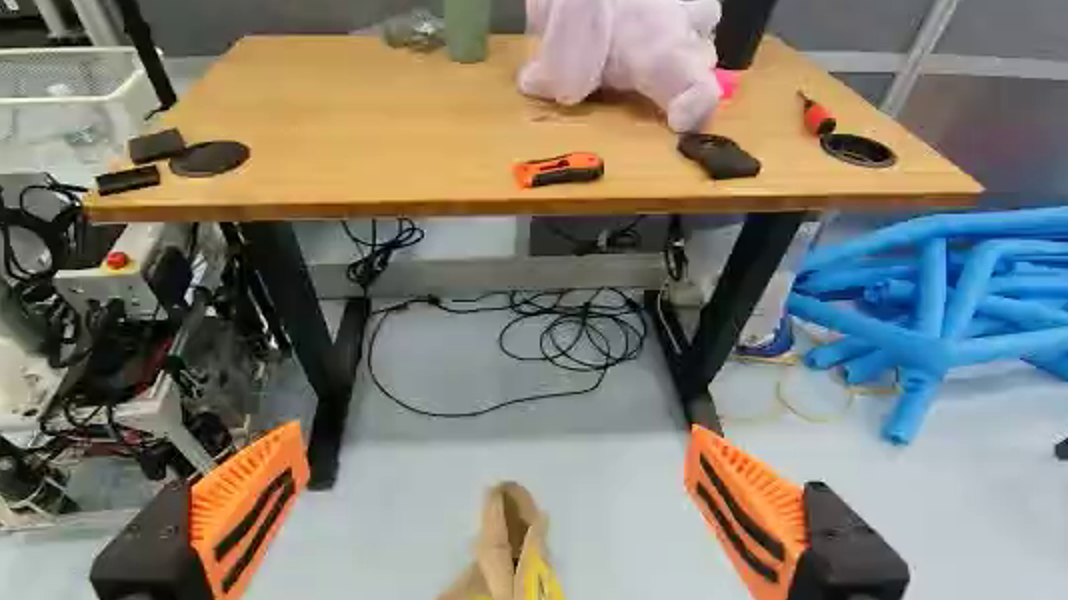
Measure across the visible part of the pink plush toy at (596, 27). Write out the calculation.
True size ~ 25.7 cm
Edge pixels: (527, 11), (714, 56)
Size in pixels = sqrt((714 - 527)**2 + (56 - 11)**2) = 192 px
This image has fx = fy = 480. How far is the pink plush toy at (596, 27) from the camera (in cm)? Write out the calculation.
Distance from the camera = focal length * true size / size in pixels = 480 * 25.7 / 192 = 64.2 cm
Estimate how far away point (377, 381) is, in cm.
121.4
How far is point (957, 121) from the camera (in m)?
1.134
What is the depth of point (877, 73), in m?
1.048
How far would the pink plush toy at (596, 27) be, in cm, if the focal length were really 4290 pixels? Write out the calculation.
Distance from the camera = focal length * true size / size in pixels = 4290 * 25.7 / 192 = 574.2 cm
